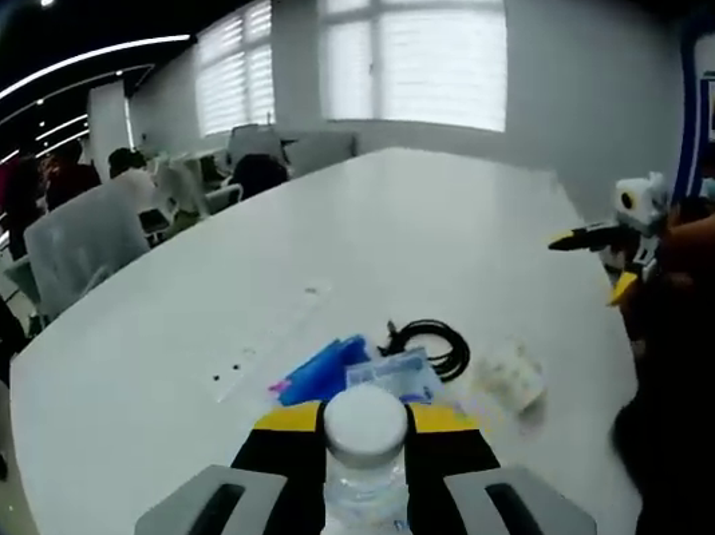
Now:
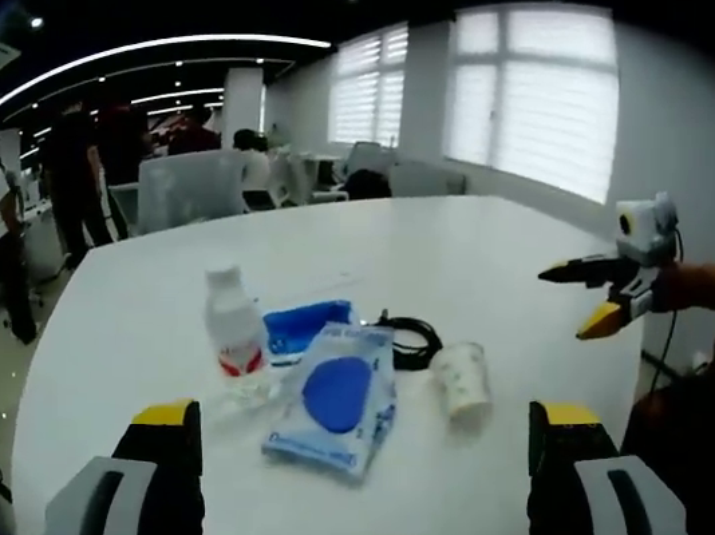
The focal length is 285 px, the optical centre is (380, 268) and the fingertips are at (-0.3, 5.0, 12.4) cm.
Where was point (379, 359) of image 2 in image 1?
[426, 385]
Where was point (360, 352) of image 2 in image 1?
[405, 387]
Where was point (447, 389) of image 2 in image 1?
[510, 389]
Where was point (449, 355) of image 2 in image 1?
[497, 354]
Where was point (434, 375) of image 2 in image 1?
[480, 375]
